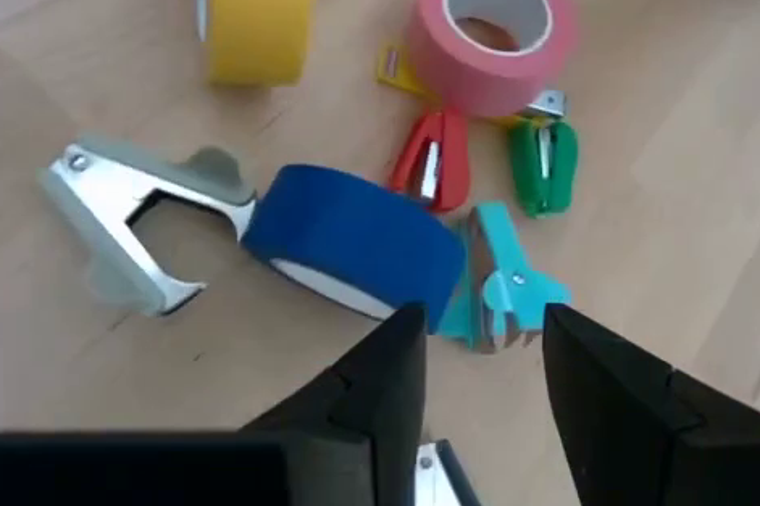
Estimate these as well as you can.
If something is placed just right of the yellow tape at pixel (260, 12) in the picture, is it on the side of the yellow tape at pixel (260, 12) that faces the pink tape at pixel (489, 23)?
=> Yes
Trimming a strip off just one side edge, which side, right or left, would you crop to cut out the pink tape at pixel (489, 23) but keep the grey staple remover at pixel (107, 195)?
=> Right
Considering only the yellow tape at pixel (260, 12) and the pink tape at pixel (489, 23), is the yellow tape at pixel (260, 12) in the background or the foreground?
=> The foreground
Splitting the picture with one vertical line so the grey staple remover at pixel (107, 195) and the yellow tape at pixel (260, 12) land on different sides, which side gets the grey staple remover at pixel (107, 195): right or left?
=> Left
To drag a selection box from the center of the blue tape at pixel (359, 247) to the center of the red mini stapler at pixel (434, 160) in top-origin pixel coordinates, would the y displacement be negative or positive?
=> Negative
